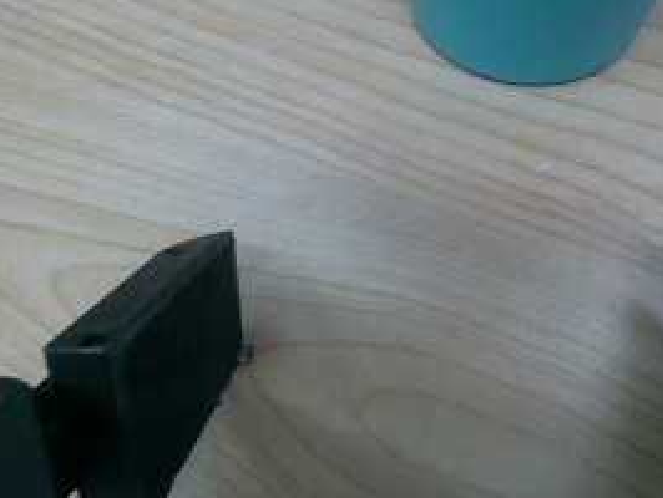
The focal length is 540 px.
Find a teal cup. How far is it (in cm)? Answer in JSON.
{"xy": [539, 3], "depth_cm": 10.6}
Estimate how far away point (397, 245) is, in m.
0.11
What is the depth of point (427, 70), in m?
0.13
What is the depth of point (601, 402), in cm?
9.6
